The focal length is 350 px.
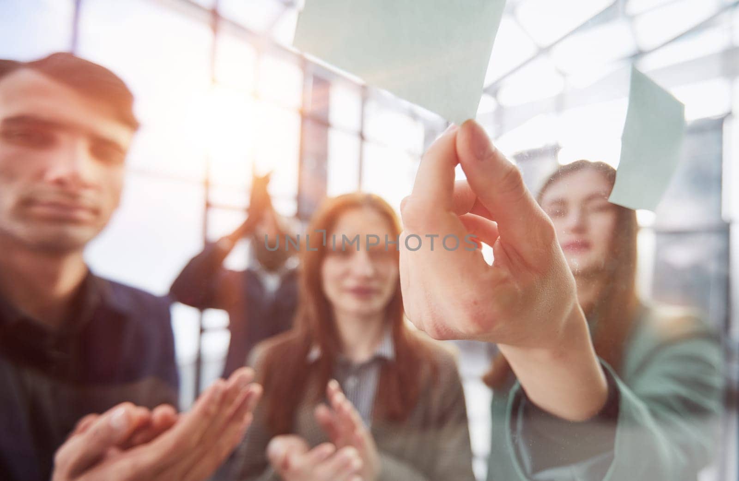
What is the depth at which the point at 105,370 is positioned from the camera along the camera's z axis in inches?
20.8

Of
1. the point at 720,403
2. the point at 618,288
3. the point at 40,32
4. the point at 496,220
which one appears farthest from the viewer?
the point at 720,403

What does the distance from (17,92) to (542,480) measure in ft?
2.68

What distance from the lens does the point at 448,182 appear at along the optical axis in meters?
0.23

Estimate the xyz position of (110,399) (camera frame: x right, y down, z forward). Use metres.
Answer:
(-0.40, 0.24, 0.53)

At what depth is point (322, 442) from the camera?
615mm

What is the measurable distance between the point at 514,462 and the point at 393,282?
31cm

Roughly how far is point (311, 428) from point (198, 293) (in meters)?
0.31

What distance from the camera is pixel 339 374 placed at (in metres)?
0.63

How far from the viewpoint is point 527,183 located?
370 mm

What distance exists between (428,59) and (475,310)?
0.18 metres

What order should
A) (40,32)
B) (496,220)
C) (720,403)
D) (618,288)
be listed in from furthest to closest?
(720,403), (40,32), (618,288), (496,220)

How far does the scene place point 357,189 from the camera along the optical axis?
601mm

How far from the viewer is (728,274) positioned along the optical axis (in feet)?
1.69

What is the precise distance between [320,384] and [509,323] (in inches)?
17.7

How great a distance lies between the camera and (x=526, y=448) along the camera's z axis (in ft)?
1.31

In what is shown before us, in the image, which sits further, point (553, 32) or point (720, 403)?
point (720, 403)

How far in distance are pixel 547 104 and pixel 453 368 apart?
0.45 m

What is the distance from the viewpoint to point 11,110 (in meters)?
0.46

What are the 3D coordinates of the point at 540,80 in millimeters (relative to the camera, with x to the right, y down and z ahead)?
(209, -197, 426)

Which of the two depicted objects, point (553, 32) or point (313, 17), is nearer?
point (313, 17)

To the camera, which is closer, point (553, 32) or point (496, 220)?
point (496, 220)

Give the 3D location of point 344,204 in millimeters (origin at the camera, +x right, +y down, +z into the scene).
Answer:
(-43, -61, 599)
